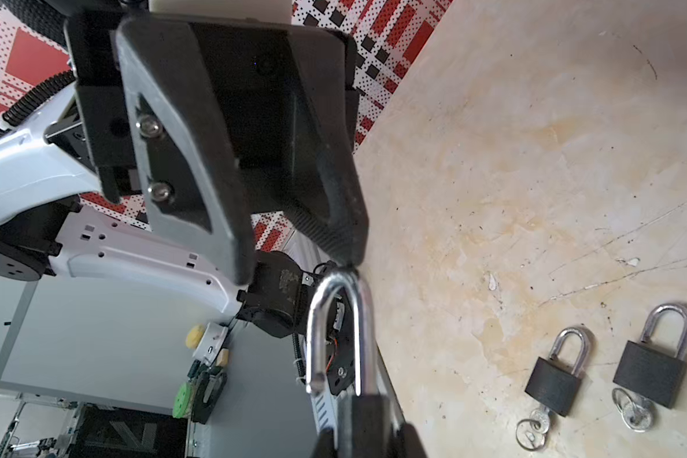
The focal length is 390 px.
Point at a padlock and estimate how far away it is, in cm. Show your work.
Location: (652, 370)
Edges: (641, 396), (677, 303)
Apparent span = √((677 - 641)² + (396 - 303)²) = 100 px
Real span ≈ 6.1 cm
Distance from the camera = focal length · real span / apparent span = 390 · 6.1 / 100 = 23.8 cm
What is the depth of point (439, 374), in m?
0.384
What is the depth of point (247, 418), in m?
0.677
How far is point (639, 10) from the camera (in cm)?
35.1
